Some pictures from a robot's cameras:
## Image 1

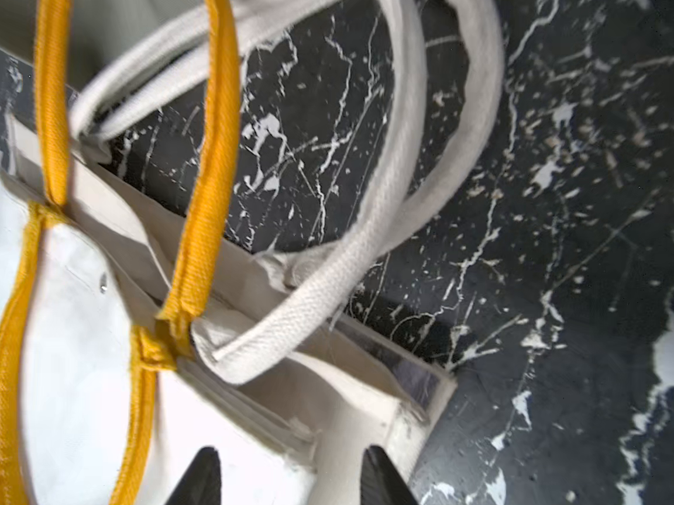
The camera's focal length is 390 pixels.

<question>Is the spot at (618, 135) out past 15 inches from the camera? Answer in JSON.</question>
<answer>{"value": false}</answer>
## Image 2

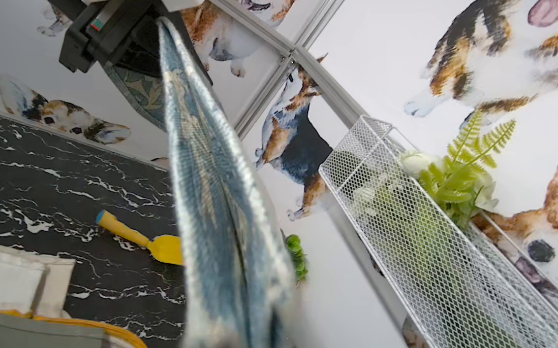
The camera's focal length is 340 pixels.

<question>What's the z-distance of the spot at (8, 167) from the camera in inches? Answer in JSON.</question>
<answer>{"value_in": 22.4}</answer>
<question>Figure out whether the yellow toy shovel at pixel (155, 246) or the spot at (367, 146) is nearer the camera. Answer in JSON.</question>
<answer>{"value": "spot at (367, 146)"}</answer>
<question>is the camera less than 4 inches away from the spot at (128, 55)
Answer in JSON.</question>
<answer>{"value": false}</answer>
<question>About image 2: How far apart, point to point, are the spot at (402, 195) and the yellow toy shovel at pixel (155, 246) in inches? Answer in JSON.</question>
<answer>{"value_in": 17.8}</answer>
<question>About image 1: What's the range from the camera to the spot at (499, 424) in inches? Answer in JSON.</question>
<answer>{"value_in": 6.5}</answer>
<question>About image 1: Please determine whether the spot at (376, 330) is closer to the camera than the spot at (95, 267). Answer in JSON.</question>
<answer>{"value": true}</answer>
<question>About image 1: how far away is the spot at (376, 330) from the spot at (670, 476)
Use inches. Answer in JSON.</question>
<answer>{"value_in": 4.2}</answer>
